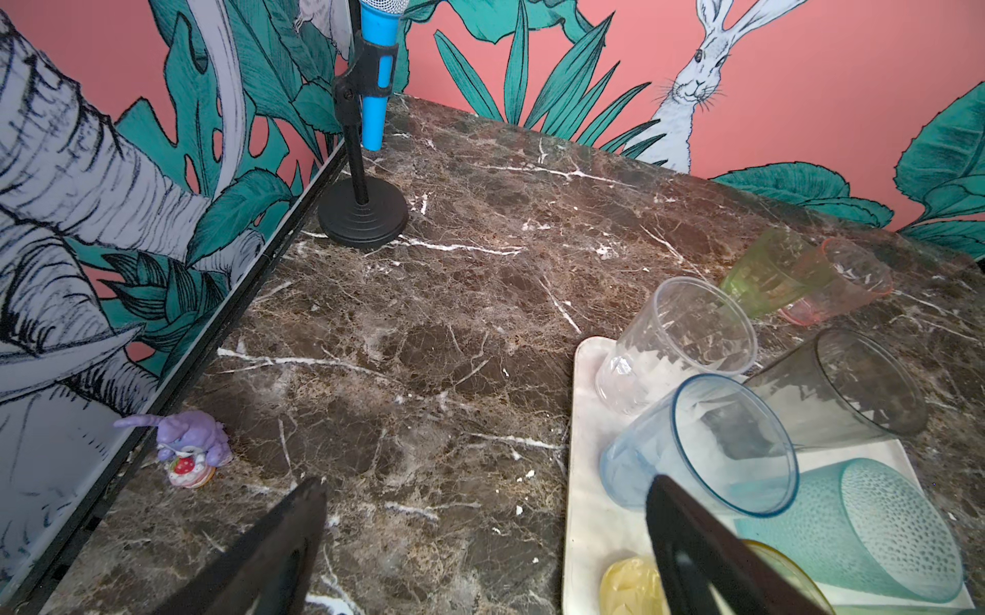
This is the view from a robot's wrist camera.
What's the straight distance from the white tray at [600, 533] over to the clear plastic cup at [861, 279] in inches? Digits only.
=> 19.2
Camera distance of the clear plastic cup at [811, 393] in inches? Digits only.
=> 10.7
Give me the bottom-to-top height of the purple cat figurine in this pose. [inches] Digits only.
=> 3.3
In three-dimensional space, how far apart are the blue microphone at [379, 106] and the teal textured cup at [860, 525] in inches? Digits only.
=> 20.0
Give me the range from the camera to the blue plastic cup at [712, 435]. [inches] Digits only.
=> 10.7
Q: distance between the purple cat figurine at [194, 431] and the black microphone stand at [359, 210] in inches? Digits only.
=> 10.8
